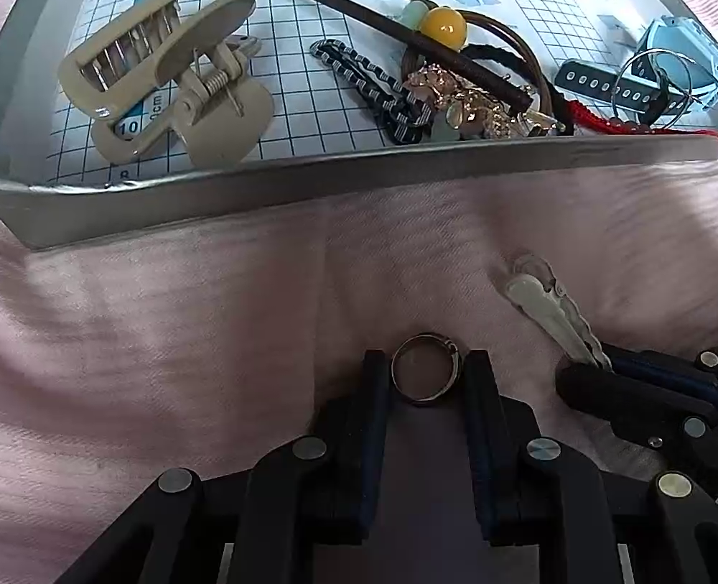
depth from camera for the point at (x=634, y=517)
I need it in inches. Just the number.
2.4
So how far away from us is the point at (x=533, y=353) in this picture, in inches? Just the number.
4.8
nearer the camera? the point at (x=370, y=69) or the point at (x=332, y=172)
point at (x=332, y=172)
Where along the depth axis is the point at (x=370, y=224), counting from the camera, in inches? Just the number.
4.9
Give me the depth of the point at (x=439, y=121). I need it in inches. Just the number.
5.2
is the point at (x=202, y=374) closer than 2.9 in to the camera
no
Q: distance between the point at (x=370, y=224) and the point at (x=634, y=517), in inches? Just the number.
3.9
